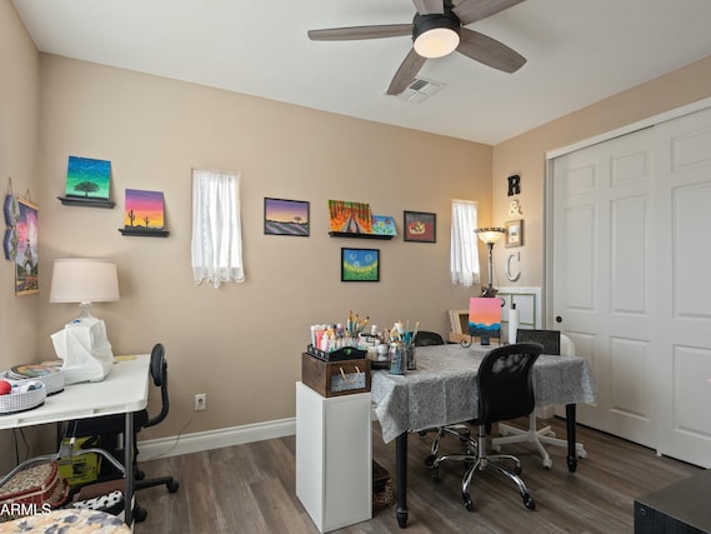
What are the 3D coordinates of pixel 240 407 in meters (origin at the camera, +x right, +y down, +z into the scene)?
(-0.95, 1.16, 3.36)

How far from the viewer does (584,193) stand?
372 centimetres

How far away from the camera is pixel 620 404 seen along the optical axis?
339 cm

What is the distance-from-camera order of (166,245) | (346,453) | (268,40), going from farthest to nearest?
(166,245), (268,40), (346,453)

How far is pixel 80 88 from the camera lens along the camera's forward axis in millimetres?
2939

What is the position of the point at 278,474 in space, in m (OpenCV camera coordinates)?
(-0.53, 1.43, 2.80)

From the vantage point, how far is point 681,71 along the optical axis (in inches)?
118

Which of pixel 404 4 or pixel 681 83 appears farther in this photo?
pixel 681 83

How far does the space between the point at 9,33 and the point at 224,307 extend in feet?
7.03

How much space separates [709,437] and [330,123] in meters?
3.86

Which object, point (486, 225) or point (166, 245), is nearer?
point (166, 245)

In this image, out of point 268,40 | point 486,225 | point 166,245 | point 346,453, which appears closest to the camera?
point 346,453

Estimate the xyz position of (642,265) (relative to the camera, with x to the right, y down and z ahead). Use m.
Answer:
(2.33, -0.01, 3.24)

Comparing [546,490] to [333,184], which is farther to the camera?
[333,184]

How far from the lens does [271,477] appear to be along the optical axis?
9.07 ft

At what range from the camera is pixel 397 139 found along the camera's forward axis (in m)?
4.13

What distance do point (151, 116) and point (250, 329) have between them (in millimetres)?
1844

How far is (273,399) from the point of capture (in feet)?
11.4

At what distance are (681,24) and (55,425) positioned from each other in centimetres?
486

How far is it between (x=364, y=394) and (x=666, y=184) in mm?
2819

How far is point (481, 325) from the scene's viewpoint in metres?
2.87

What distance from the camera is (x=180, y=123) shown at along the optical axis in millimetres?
3231

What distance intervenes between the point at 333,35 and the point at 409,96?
144 cm
